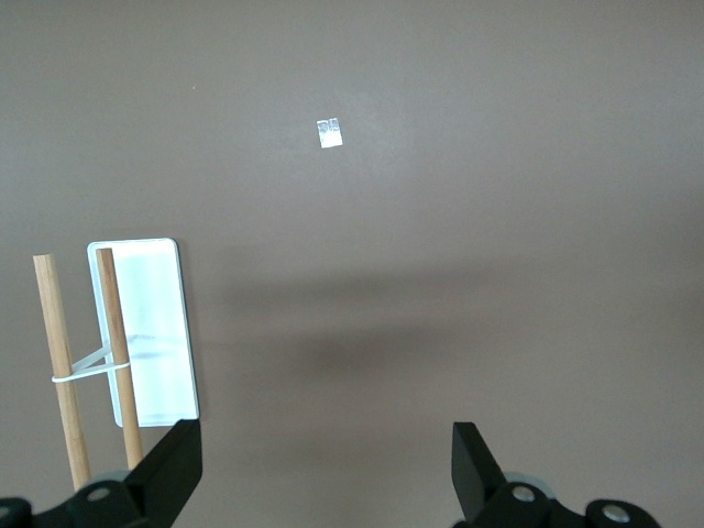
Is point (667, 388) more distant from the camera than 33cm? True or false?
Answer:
True
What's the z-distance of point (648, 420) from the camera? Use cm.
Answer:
Approximately 54.1cm
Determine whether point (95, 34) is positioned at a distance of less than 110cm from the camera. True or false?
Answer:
True
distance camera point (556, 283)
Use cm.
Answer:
Approximately 51.2cm
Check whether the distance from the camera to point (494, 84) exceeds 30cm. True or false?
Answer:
True
